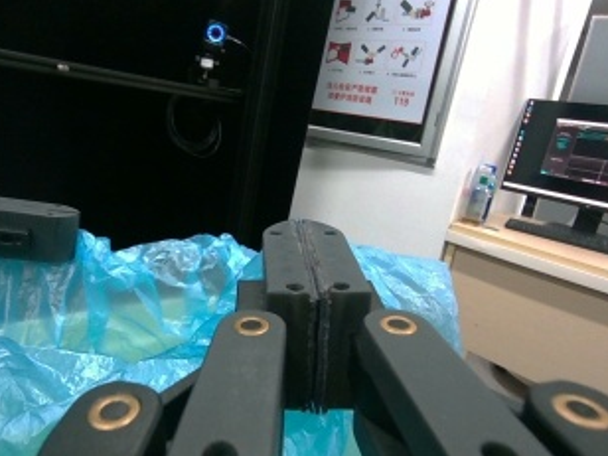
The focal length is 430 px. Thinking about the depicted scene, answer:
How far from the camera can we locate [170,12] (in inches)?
53.40

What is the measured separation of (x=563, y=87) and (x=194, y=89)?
1593 millimetres

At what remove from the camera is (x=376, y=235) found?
1.68 meters

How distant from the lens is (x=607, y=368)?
128.2 centimetres

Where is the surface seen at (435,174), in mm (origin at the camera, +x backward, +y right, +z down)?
(-1520, 446, -183)

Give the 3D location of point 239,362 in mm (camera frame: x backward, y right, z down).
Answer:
(-63, -10, 20)

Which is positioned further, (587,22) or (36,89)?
(587,22)

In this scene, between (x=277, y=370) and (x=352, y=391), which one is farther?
(x=352, y=391)

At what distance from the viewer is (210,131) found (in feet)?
5.30

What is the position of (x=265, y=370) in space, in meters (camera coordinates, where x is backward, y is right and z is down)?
(-0.061, -0.006, 0.020)

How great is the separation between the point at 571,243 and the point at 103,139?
1565 millimetres

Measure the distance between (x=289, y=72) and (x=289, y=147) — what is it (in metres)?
0.27

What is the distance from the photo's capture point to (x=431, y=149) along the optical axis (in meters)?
1.50

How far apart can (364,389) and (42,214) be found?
0.17 metres

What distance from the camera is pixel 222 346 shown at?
0.07 metres

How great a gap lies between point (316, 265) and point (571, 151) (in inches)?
71.74

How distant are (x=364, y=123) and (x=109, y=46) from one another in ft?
3.01

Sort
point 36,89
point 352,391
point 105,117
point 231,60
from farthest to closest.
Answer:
point 231,60 → point 105,117 → point 36,89 → point 352,391

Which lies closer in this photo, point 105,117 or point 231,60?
point 105,117

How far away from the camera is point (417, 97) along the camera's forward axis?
59.66 inches

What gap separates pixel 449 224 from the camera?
150.7 cm

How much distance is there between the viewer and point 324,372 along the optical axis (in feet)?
0.28

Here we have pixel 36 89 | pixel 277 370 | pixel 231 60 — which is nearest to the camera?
pixel 277 370
